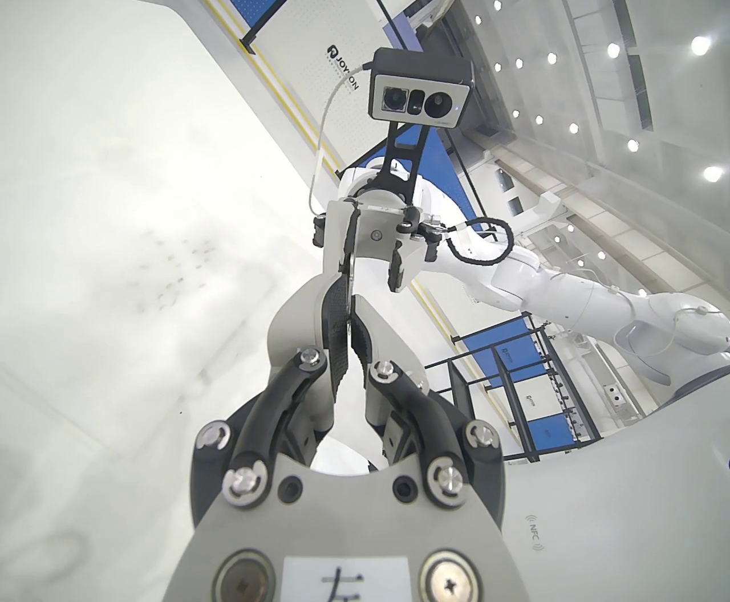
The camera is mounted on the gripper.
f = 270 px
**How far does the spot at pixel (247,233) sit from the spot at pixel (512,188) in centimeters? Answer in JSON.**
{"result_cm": 788.3}

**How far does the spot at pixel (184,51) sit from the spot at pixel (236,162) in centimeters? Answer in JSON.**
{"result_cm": 21.0}

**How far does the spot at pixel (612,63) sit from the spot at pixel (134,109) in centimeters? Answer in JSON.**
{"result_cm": 683.0}

